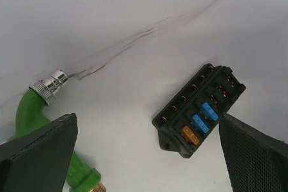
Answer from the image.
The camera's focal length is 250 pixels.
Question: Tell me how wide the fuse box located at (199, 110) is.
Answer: Around 4.8 cm across.

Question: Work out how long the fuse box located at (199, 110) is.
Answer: Roughly 10.6 cm at its longest.

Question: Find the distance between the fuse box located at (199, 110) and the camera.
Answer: About 23.7 cm from the camera.

